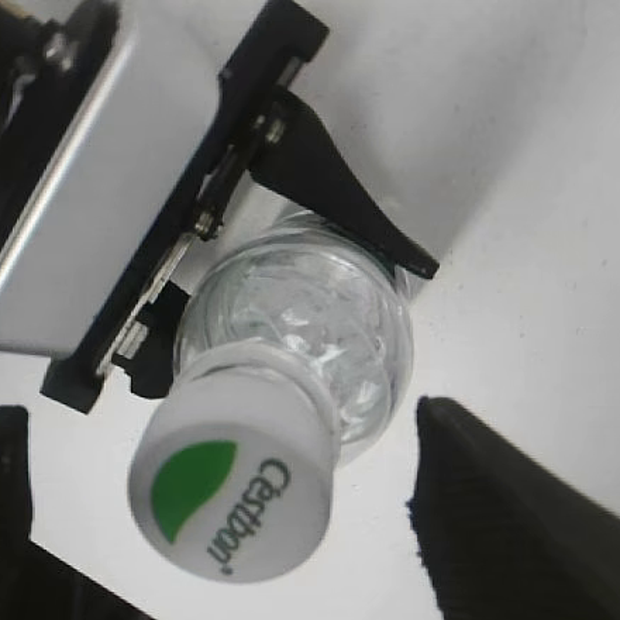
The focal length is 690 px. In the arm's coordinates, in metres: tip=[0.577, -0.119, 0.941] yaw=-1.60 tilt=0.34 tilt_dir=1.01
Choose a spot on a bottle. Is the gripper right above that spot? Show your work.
Bottle: pixel (272, 324)
Spot straight below the gripper: (223, 457)
Gap right in the picture ≈ 0.002 m
Gap up in the picture ≈ 0.015 m
Picture right, in the arm's axes = (cos(yaw), sin(yaw)) = (cos(-1.60), sin(-1.60)) = (-0.029, -1.000)
Picture up, in the arm's axes = (-sin(yaw), cos(yaw)) = (1.000, -0.029)
Move = gap right * picture right + gap up * picture up = 0.002 * (-0.029, -1.000) + 0.015 * (1.000, -0.029) = (0.015, -0.002) m
Target = tip + move = (0.577, -0.119) + (0.015, -0.002) = (0.592, -0.121) m
Distance to move = sqrt(0.015^2 + (-0.002)^2) = 0.015 m
Lined up (within 0.02 m)? 0.015 < 0.02, so yes
